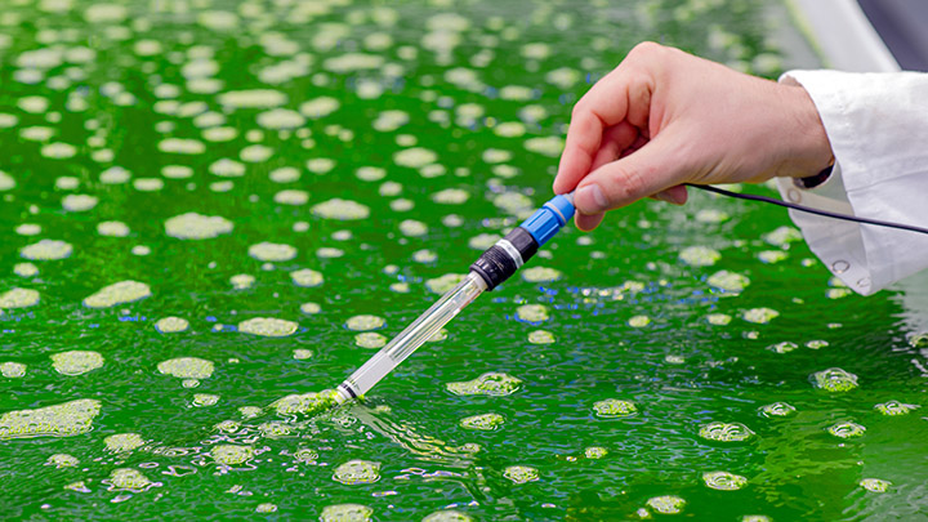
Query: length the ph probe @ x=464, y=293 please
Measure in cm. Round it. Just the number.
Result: 16
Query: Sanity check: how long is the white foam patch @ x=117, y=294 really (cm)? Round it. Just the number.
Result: 4
